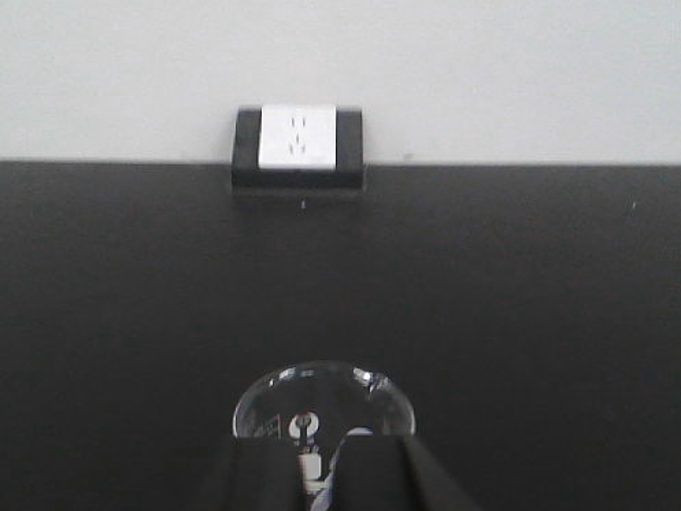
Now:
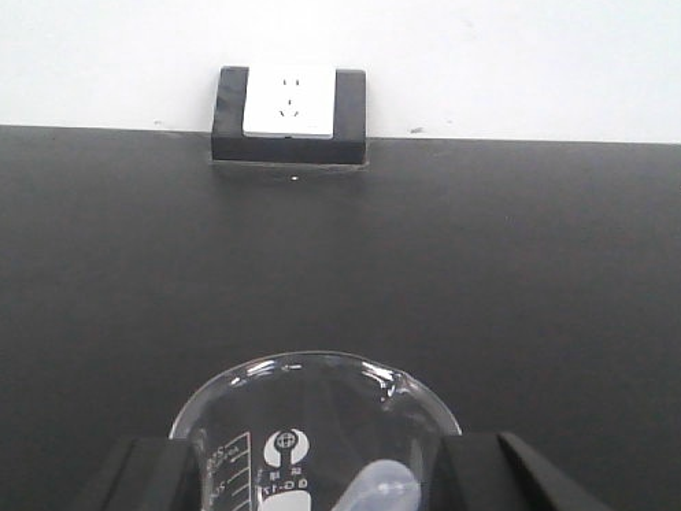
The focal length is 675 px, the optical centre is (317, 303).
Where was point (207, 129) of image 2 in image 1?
[227, 161]
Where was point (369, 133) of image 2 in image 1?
[366, 163]
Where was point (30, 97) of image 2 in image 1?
[74, 137]
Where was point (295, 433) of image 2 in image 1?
[309, 415]
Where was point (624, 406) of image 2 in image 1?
[556, 393]
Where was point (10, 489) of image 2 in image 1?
[107, 461]
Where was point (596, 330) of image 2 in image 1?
[543, 334]
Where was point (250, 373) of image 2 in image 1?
[279, 377]
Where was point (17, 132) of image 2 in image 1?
[64, 167]
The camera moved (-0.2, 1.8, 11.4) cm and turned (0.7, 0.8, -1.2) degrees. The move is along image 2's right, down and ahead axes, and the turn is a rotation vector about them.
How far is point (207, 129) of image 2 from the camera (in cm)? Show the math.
Same point in image 1: (227, 161)
Lens distortion: small
Without the rotation = (227, 161) rotated by (-0.7, -0.8, 1.2) degrees = (221, 167)
Disparity in y = 167 - 129 = 38 px
Pixels from centre = 167 - 303 = -136 px
Depth = (focal length * move down - pixels from centre * move ahead) / disparity = (675 * 1.8 - (-136) * 11.4) / 38 = (1215 - (-1550.4)) / 38 = 2765.4 / 38 = 72.8 cm
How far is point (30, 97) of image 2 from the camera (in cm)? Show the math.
Same point in image 1: (74, 137)
Lens distortion: small
Without the rotation = (74, 137) rotated by (-0.7, -0.8, 1.2) degrees = (68, 140)
Disparity in y = 140 - 97 = 43 px
Pixels from centre = 140 - 303 = -163 px
Depth = (focal length * move down - pixels from centre * move ahead) / disparity = (675 * 1.8 - (-163) * 11.4) / 43 = (1215 - (-1858.2)) / 43 = 3073.2 / 43 = 71.5 cm
